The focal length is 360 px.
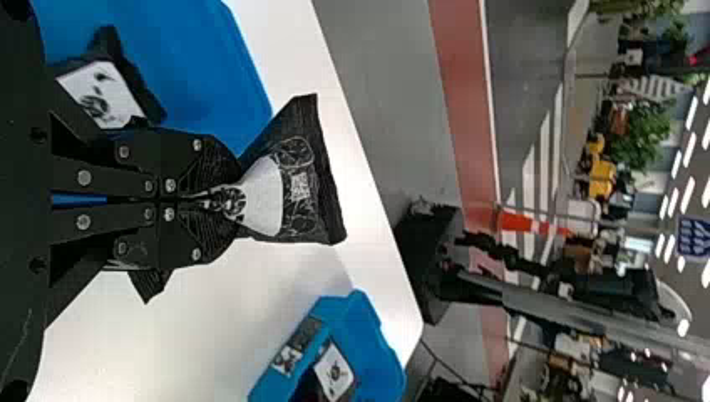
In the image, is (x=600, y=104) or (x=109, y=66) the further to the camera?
(x=600, y=104)

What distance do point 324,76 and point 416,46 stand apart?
1.832 metres

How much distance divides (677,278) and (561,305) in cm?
791.8

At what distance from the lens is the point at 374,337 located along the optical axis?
0.631 meters

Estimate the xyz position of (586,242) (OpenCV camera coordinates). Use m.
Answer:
(5.397, 0.990, 8.390)

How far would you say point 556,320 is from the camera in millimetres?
1792

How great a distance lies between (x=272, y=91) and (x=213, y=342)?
323 millimetres

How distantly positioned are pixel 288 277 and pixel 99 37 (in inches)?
14.24

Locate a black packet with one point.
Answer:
(298, 190)

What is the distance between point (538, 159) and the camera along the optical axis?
526.6cm

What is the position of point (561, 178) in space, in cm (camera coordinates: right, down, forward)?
(408.5, -42.2, 713.6)

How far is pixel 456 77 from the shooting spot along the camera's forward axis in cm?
268.5

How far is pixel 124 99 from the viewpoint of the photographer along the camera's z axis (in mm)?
295

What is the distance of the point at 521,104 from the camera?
166.05 inches

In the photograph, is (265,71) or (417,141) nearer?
(265,71)

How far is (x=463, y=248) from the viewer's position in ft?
7.495

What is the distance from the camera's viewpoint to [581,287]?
1673 millimetres

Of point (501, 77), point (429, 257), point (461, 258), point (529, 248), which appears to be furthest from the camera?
point (529, 248)
